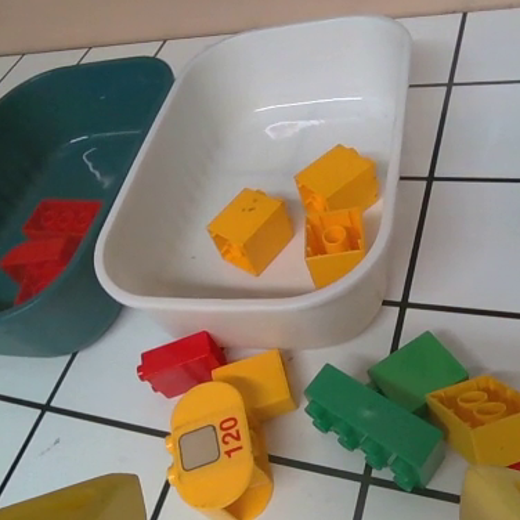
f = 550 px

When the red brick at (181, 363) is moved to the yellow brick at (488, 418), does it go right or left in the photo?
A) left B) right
B
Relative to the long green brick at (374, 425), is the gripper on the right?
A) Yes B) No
B
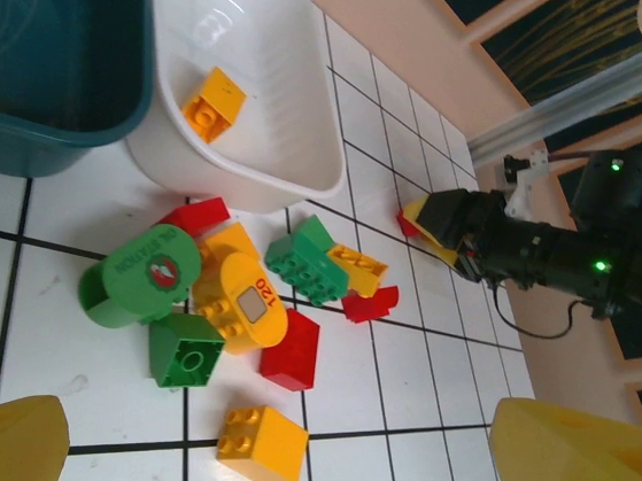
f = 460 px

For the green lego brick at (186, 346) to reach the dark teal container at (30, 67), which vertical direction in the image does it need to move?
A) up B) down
A
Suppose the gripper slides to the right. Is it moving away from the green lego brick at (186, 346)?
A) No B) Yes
B
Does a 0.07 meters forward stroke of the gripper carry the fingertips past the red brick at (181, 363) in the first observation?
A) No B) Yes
A
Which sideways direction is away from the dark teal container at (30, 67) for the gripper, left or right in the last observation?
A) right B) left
A
